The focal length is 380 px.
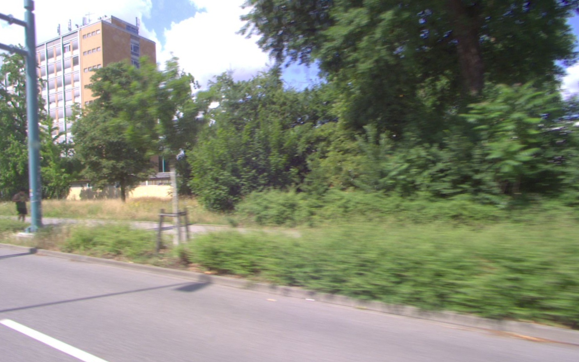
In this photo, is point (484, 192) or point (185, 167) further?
point (185, 167)

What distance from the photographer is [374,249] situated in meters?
5.50

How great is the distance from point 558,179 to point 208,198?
13.9 meters

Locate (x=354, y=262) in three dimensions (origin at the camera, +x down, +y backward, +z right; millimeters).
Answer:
(1094, -5373, 902)

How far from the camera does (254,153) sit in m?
20.5

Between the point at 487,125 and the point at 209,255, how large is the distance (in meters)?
9.35

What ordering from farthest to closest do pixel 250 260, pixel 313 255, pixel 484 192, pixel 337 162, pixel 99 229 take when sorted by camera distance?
pixel 337 162, pixel 484 192, pixel 99 229, pixel 250 260, pixel 313 255

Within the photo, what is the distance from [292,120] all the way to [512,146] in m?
18.0

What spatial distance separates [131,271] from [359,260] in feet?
15.9

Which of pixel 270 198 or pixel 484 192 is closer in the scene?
pixel 484 192

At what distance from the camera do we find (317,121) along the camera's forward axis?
28246 mm

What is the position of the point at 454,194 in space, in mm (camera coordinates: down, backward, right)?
(416, -12026, 5036)

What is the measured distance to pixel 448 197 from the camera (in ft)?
39.4

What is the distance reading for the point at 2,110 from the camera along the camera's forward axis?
129 ft

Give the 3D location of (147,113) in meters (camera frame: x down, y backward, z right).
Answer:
(-1.49, -8.68, -3.26)

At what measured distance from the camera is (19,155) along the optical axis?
3396 cm

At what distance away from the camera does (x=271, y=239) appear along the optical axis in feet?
20.9

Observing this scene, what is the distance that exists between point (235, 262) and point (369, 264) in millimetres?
2645

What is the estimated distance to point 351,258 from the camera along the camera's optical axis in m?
5.53

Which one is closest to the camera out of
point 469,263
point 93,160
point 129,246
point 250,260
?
point 469,263

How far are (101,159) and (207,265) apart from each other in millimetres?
24171

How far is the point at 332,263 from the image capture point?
552 cm

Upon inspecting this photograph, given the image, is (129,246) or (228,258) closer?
(228,258)
